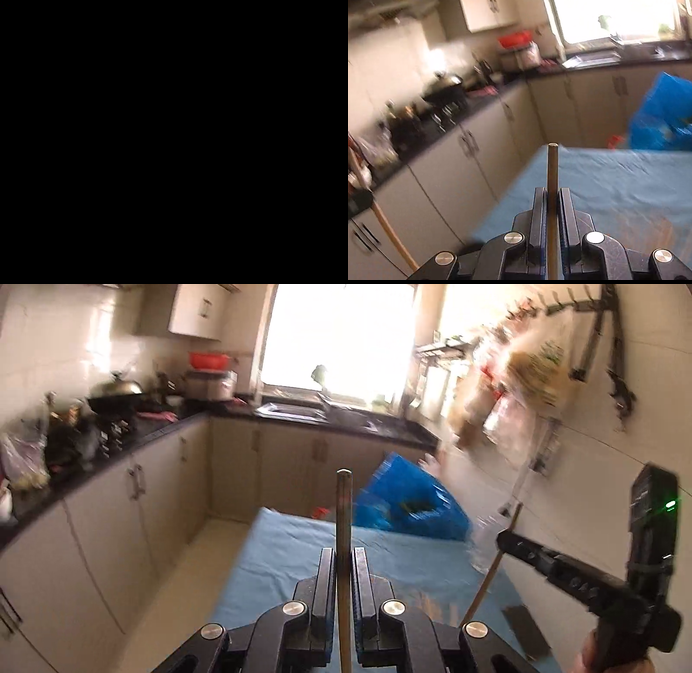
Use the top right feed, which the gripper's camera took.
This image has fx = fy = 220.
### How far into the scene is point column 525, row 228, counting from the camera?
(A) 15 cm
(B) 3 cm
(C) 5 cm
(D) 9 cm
D

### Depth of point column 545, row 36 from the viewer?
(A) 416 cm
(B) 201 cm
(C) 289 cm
B

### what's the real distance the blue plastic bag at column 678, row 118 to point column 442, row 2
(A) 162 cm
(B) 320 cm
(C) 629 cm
A

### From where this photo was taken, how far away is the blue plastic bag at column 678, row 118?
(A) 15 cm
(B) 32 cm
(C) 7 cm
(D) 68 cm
D

